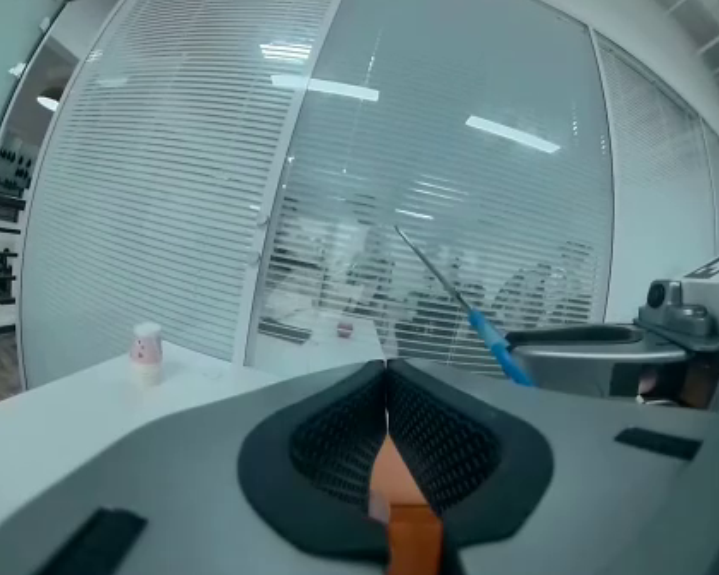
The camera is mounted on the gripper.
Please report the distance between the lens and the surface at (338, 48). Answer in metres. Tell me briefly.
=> About 0.578 meters.
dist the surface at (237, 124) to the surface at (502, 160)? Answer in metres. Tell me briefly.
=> They're about 0.776 meters apart.
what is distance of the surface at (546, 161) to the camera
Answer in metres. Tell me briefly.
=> That's 0.622 meters.
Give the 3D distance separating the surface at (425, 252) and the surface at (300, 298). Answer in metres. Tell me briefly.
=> Straight line: 0.340 meters.
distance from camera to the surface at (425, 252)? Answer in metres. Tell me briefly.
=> That's 0.646 meters.
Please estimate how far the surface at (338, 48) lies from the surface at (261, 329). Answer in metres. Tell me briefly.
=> That's roughly 0.849 meters.
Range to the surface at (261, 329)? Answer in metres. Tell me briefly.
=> About 0.660 meters.
